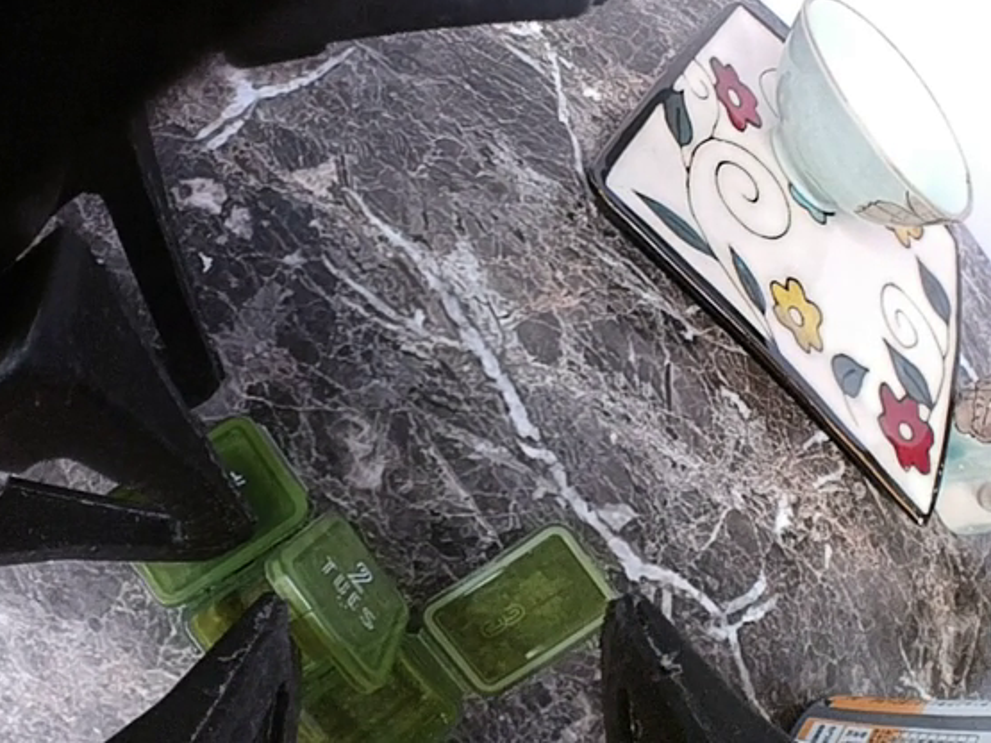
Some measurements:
Input: Which border of the frame, right or left, lies nearest the bowl at (865, 140)?
(A) left
(B) right
Output: (B)
Input: Scanning this image left to right, as in English, would you reach the bowl at (865, 140) after or before the centre?
(A) before
(B) after
Output: (B)
